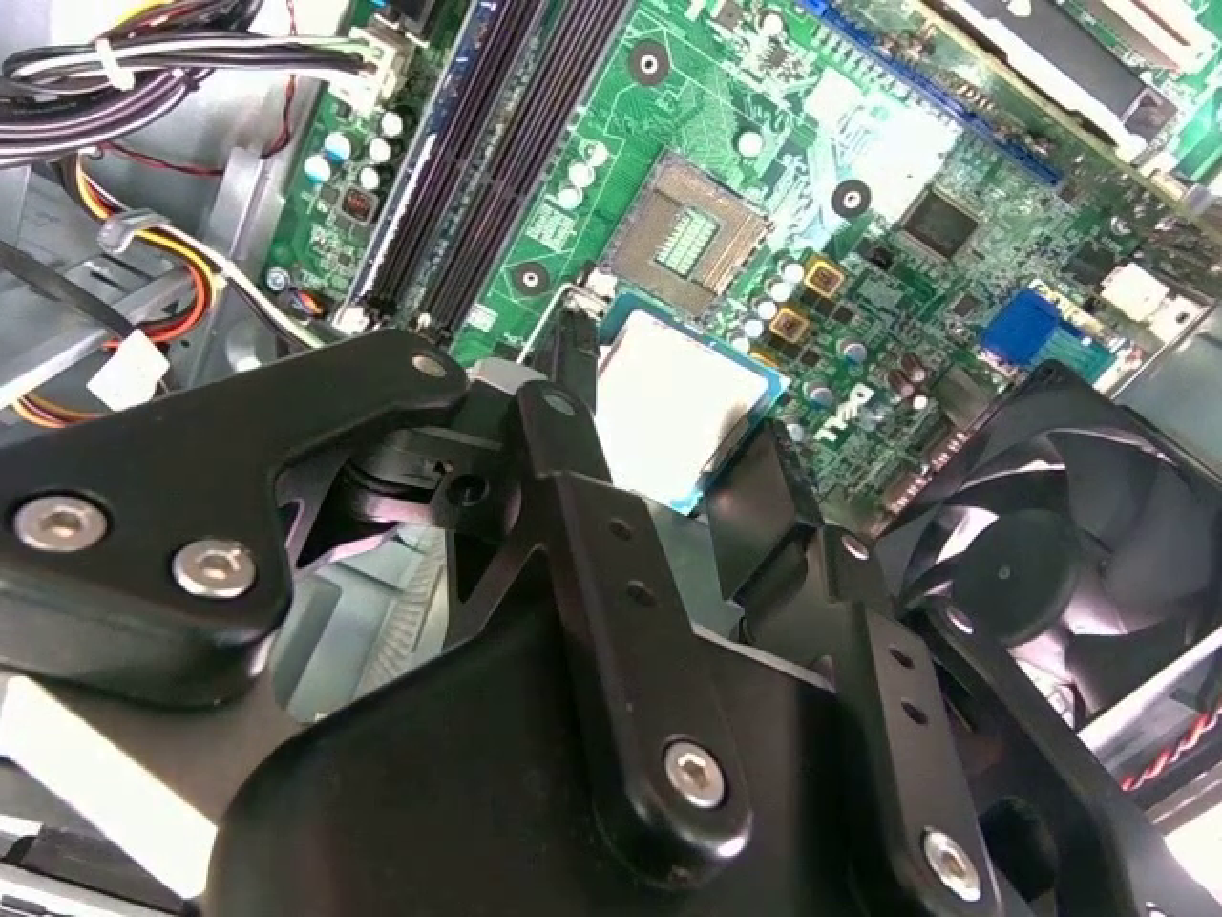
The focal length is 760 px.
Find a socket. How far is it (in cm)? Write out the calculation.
Pixel: (688, 234)
Edge pixels: (635, 208), (740, 270)
Apparent size = √((740 − 635)² + (270 − 208)²) = 122 px
Real size ≈ 4.0 cm
Distance from the camera = focal length × real size / apparent size = 760 × 4.0 / 122 = 24.9 cm
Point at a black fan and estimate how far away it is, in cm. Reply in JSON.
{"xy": [1070, 575], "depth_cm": 17.4}
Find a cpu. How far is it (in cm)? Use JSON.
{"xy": [678, 405], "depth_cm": 14.9}
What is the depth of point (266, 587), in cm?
6.5
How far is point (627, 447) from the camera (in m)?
0.153
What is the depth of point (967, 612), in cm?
19.6
